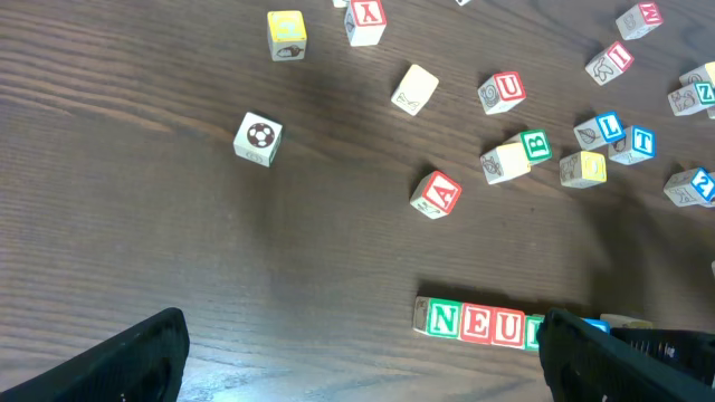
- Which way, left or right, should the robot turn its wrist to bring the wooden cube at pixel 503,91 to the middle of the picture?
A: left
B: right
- B
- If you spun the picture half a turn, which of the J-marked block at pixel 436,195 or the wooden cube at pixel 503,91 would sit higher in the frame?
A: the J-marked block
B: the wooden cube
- A
